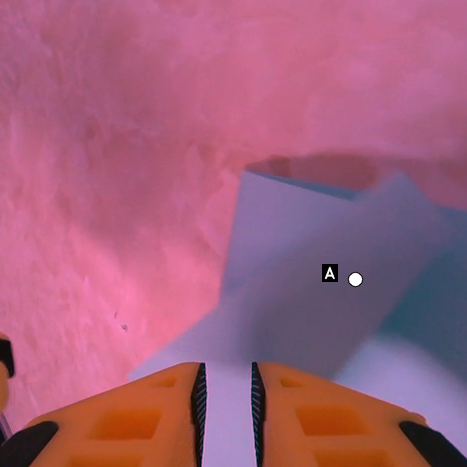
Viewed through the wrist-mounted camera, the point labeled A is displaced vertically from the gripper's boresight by 1 centimeter up.
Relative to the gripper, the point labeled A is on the right.
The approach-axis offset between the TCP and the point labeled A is 3 centimeters.
